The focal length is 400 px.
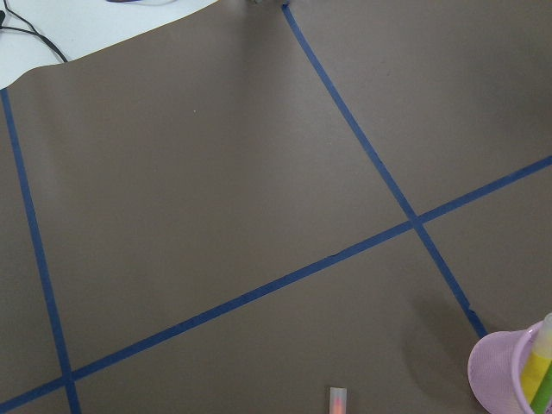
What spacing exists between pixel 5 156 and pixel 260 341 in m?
0.399

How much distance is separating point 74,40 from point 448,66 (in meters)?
0.619

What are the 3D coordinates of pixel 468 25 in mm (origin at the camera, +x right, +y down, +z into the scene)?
(256, -244, 531)

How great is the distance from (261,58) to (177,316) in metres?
0.345

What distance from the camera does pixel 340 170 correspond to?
0.470 meters

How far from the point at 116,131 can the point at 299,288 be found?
0.304 m

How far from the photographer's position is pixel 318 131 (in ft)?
1.608

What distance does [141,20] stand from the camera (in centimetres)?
70.9

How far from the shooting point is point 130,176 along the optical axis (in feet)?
1.595

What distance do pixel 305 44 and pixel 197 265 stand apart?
32.4cm

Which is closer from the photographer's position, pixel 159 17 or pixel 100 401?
pixel 100 401

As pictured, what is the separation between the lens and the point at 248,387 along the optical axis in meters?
0.396

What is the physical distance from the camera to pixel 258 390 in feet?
1.296

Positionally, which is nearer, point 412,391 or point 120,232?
point 412,391

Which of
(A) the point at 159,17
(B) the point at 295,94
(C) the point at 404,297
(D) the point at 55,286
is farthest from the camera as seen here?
(A) the point at 159,17

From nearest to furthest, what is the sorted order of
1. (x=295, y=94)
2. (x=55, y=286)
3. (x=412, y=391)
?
(x=412, y=391), (x=55, y=286), (x=295, y=94)

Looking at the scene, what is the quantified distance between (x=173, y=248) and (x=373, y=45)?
36.6 centimetres

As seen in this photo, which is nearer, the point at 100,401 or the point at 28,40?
the point at 100,401

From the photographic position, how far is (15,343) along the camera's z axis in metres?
0.426

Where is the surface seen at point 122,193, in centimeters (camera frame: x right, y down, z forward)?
(-18.4, -1.8, 47.9)

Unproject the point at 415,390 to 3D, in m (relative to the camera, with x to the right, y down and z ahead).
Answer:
(0.134, 0.175, 0.386)

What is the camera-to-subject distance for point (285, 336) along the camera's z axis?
41.0 cm

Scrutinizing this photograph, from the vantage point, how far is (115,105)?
1.717 ft
